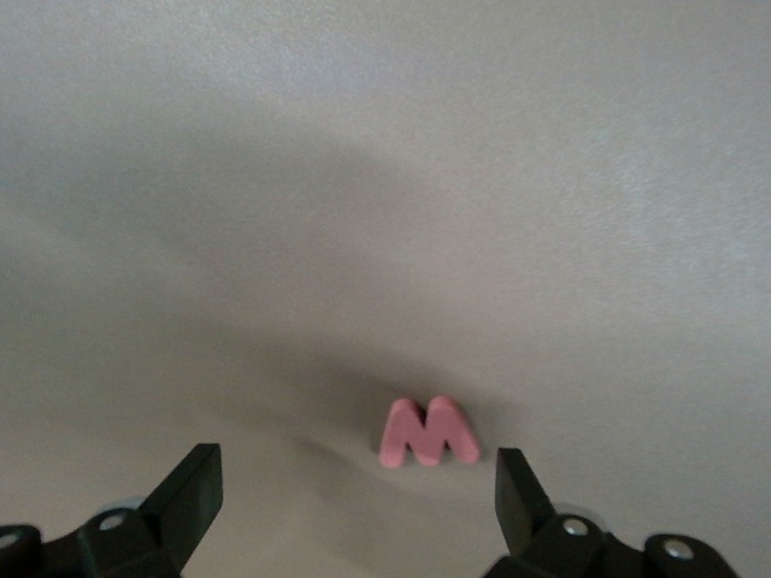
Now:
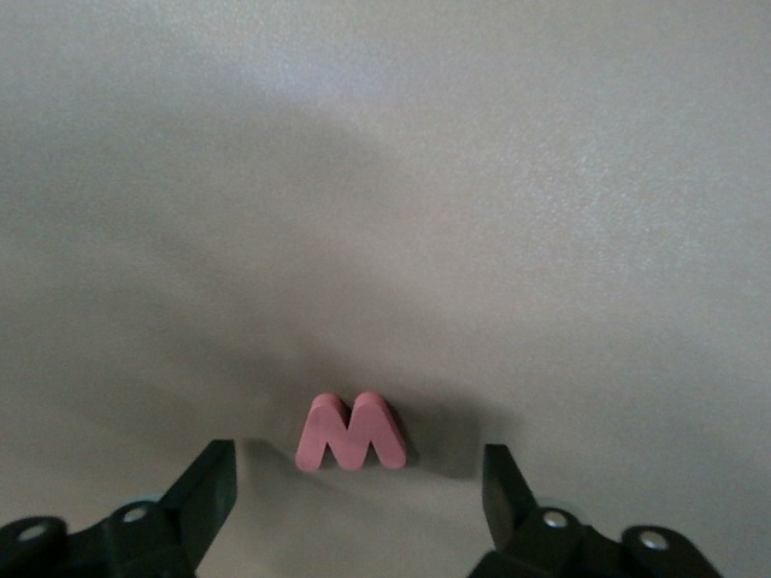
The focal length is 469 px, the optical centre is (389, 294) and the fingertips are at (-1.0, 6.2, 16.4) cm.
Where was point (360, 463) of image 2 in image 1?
[437, 459]
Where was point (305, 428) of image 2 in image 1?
[386, 429]
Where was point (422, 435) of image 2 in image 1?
[487, 434]
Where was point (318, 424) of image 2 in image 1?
[398, 426]
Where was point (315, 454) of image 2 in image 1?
[396, 452]
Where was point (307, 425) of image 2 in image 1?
[388, 427]
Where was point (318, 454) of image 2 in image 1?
[400, 452]
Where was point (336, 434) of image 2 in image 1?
[415, 434]
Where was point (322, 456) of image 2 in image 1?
[403, 454]
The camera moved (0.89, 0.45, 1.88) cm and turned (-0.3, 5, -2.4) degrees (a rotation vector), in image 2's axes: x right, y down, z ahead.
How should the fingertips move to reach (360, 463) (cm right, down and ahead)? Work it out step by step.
Match in image 1: (437, 459)
Lens distortion: small
Corrected for the turn = (437, 459) rotated by (0.3, -5, 2.4) degrees = (389, 457)
Disparity in x = 389 − 360 = 29 px
Pixels from centre = 389 − 389 = 0 px
Depth = (focal length × move right − pixels from centre × move ahead) / disparity = (469 × 0.89 − 0 × 1.88) / 29 = (417.41 − 0) / 29 = 417.41 / 29 = 14.4 cm
Right of the camera = (x − centre x) × depth / focal length = (360 − 389) × 14.4 / 469 = -0.9 cm
Down from the camera = (y − centre y) × depth / focal length = (463 − 294) × 14.4 / 469 = 5.2 cm
Offset = (right, down, depth) − fingertips = (-0.9, 5.2, 14.4) − (-1.0, 6.2, 16.4) = (0.1, -1.0, -2.0) cm
Is that point where the fingertips would close? maybe
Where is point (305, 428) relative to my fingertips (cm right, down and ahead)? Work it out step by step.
Match in image 1: (386, 429)
Lens distortion: small
Corrected for the turn = (386, 429) rotated by (0.3, -5, 2.4) degrees = (339, 426)
Disparity in x = 339 − 305 = 34 px
Pixels from centre = 339 − 389 = -50 px
Depth = (focal length × move right − pixels from centre × move ahead) / disparity = (469 × 0.89 − (-50) × 1.88) / 34 = (417.41 − (-94)) / 34 = 511.41 / 34 = 15.0 cm
Right of the camera = (x − centre x) × depth / focal length = (305 − 389) × 15.0 / 469 = -2.7 cm
Down from the camera = (y − centre y) × depth / focal length = (428 − 294) × 15.0 / 469 = 4.3 cm
Offset = (right, down, depth) − fingertips = (-2.7, 4.3, 15.0) − (-1.0, 6.2, 16.4) = (-1.7, -1.9, -1.4) cm
Is that point where the fingertips would close? no
